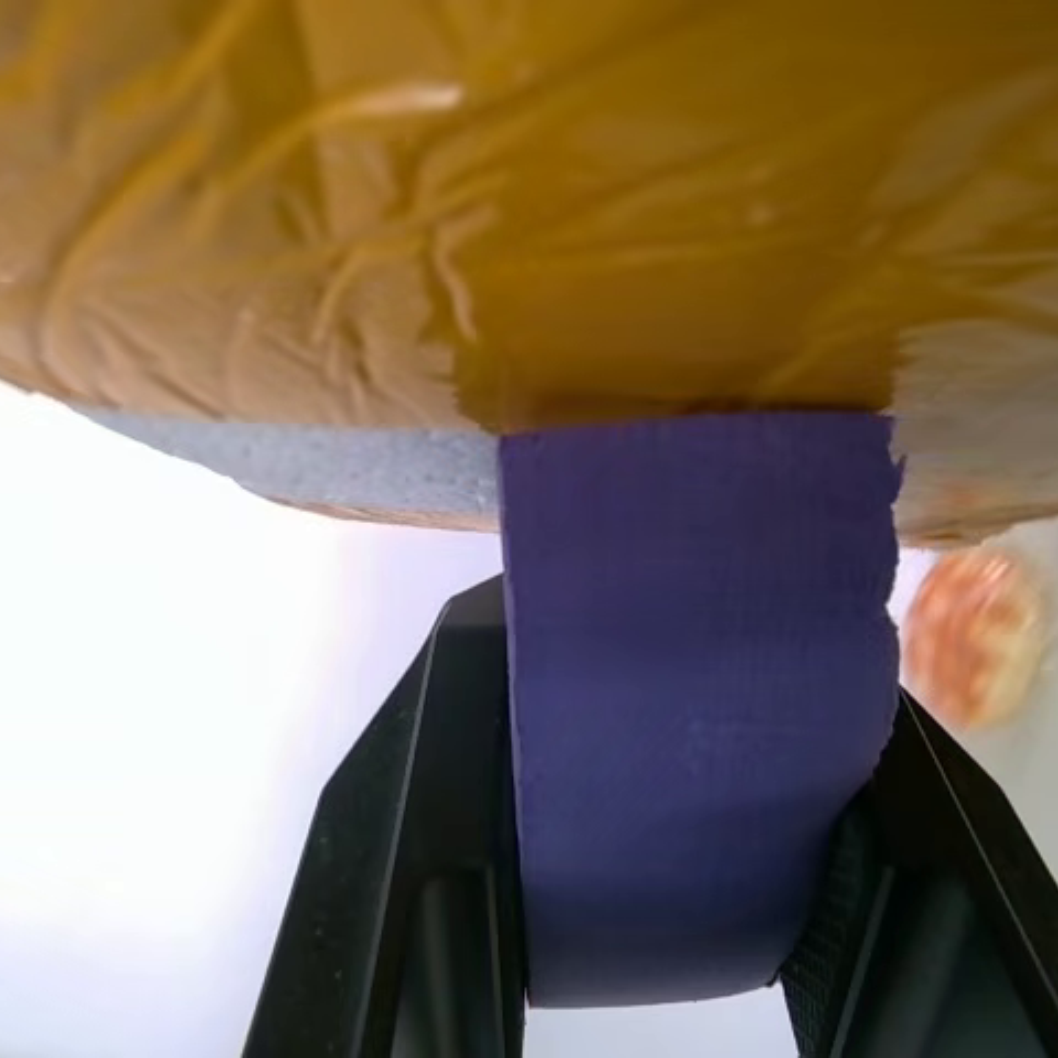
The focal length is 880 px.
| the purple strap at (x=699, y=704) width estimate | 3 centimeters |
| the purple strap at (x=699, y=704) observed depth | 6 centimeters |
